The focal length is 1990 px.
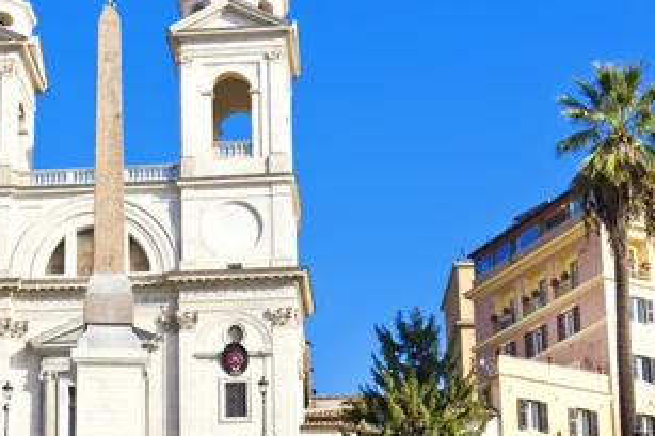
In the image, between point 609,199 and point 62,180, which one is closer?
point 609,199

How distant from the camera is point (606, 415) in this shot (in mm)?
79219

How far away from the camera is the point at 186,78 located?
79075 mm

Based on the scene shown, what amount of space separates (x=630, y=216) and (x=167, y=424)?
24714mm

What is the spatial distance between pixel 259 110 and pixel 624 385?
1211 inches

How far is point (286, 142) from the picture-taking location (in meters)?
78.0

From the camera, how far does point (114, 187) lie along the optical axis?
67137 millimetres

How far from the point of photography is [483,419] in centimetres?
5493

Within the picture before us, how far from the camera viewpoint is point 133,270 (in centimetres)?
7591

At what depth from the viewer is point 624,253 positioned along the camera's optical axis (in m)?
52.9

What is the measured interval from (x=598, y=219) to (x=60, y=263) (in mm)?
27997

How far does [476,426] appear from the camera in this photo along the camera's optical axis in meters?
55.1

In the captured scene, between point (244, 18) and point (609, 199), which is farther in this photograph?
point (244, 18)

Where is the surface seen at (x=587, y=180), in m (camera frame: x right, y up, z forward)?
(6.97, 0.99, 53.71)

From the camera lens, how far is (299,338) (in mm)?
74165

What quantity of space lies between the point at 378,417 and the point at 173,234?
77.3 ft

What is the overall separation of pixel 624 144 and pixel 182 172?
2671 centimetres

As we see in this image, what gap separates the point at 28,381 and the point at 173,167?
10.4 metres

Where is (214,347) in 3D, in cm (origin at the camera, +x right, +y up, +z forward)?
(-419, -478, 7345)

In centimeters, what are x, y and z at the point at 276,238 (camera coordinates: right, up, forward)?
(-194, -77, 7551)
